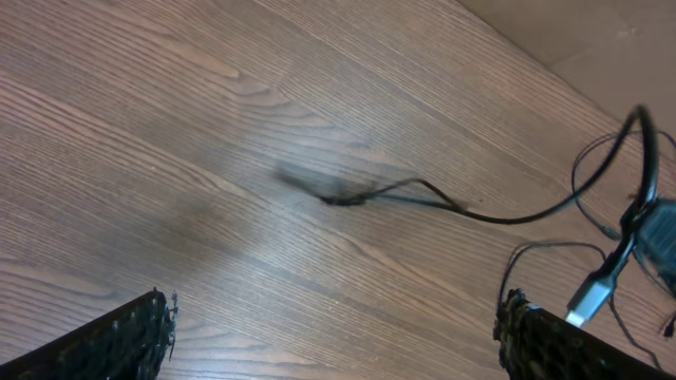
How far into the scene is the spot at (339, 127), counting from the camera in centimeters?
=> 44.5
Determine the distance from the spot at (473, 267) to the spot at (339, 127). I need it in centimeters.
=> 28.3
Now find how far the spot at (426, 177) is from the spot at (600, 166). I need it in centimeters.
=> 33.5
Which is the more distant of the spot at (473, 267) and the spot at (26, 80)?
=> spot at (473, 267)
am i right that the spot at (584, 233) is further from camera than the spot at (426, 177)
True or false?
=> True.
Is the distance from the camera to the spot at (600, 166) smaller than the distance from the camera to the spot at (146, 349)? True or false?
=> False.
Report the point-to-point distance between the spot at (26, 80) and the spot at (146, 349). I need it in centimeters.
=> 41.0
